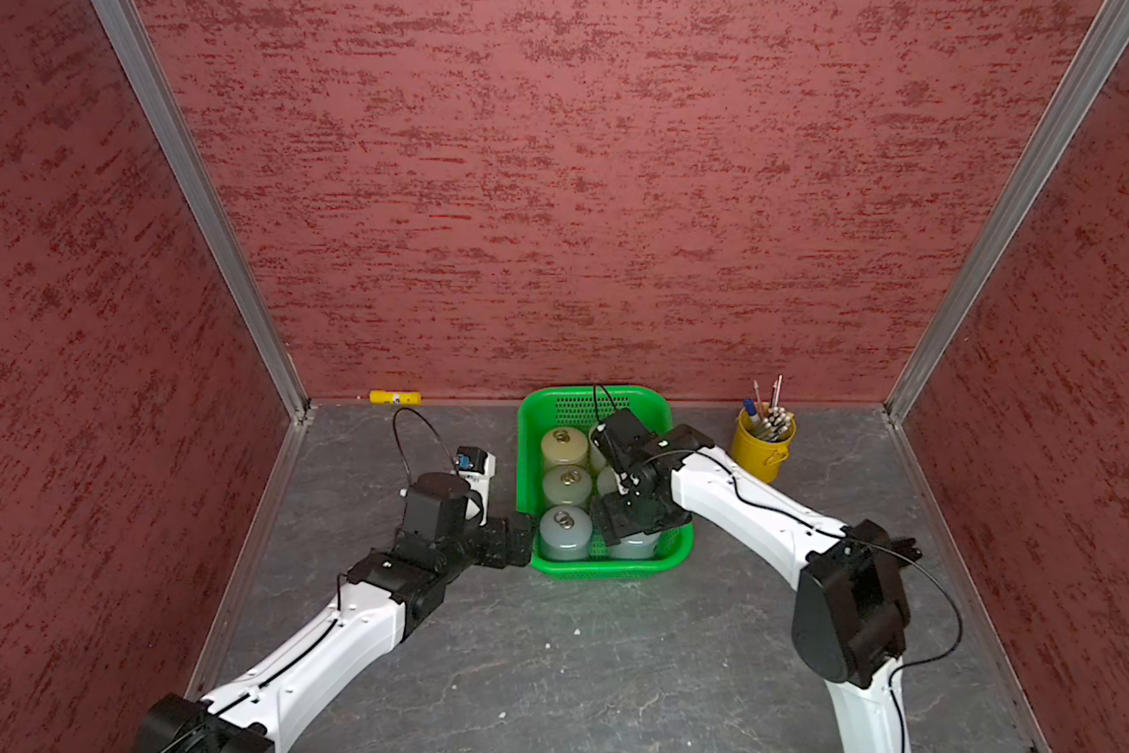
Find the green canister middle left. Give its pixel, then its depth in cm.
(565, 485), 99.7 cm
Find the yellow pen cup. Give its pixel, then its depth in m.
(766, 457), 1.051 m
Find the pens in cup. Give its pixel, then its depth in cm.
(772, 422), 97.6 cm
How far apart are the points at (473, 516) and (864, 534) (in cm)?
40.7
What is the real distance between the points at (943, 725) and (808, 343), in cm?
65.7
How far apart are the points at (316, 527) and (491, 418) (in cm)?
37.2
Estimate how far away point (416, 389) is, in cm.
125.5
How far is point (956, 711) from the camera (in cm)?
87.2
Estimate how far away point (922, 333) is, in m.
1.140
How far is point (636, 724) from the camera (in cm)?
85.4
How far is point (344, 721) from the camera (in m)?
0.855
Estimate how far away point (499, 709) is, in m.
0.865
